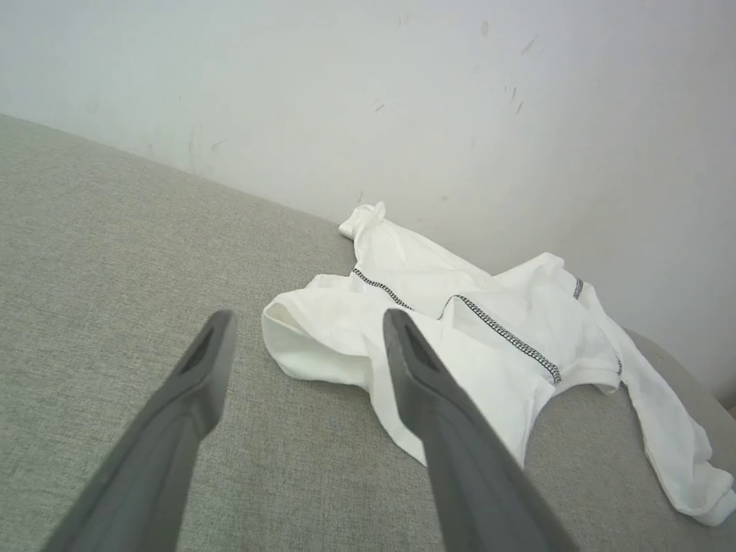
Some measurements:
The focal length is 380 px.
Operator: How far does the point at column 225, row 120 lie from the point of view of this shot? [inches]
Robot: 19.8 inches
Operator: How far does the point at column 314, row 234 lie from the point of view of this shot? [inches]
Robot: 15.3 inches
Operator: How far does the point at column 669, row 444 lie from the point of view of this shot? [inches]
Robot: 12.8 inches
